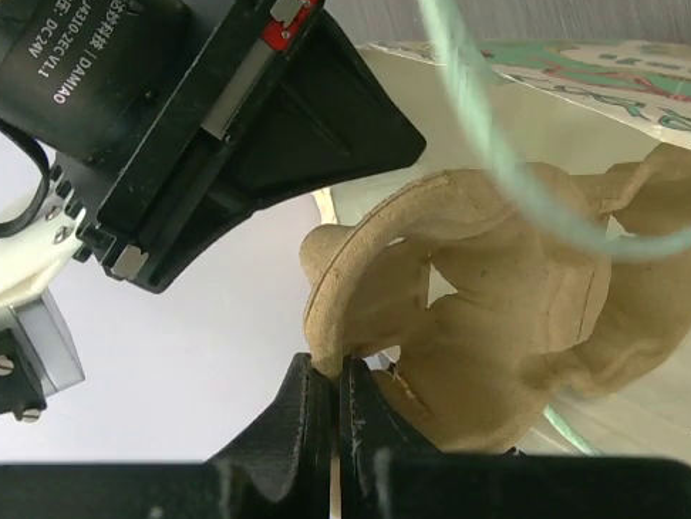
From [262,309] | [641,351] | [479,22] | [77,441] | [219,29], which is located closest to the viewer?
[219,29]

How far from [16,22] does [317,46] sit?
0.282ft

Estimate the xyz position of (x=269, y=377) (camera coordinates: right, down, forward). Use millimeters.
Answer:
(-103, 160, 747)

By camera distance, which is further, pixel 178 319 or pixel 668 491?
pixel 178 319

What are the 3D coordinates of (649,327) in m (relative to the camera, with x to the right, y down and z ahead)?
(0.127, 0.029, 0.231)

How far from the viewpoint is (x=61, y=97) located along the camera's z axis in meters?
0.14

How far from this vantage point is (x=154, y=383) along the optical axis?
0.67 meters

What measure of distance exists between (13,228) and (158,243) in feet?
0.16

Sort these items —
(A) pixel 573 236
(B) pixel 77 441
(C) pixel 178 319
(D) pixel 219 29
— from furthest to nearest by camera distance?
(C) pixel 178 319, (B) pixel 77 441, (A) pixel 573 236, (D) pixel 219 29

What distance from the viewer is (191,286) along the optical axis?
27.46 inches

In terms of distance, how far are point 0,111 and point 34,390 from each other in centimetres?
8.3

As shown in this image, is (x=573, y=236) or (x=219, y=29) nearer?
(x=219, y=29)

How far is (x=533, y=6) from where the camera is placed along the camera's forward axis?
461 mm

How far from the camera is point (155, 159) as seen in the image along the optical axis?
0.492 feet

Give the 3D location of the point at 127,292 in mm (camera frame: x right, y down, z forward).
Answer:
(-258, 39, 656)

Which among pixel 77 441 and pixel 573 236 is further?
pixel 77 441

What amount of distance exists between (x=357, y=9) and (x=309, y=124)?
0.49 meters

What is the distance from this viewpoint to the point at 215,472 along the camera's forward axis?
0.03 meters

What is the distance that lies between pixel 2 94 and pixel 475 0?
45.4 cm

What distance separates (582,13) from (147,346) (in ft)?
1.84

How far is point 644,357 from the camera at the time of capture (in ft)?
0.76

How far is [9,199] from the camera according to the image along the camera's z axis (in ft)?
1.97

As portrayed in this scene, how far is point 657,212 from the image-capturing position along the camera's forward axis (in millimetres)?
216
